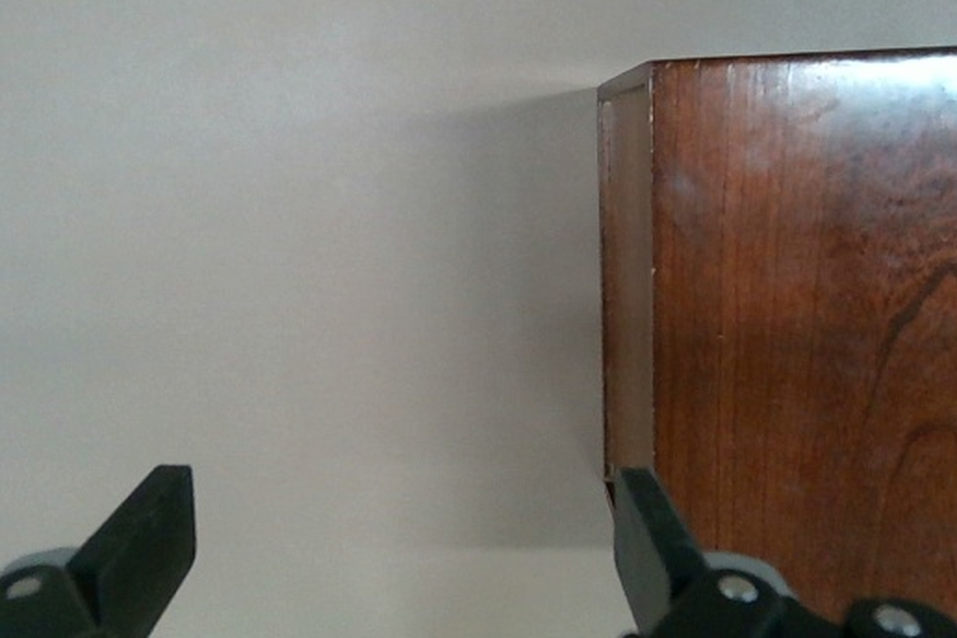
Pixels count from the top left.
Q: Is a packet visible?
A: no
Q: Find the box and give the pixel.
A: column 833, row 340
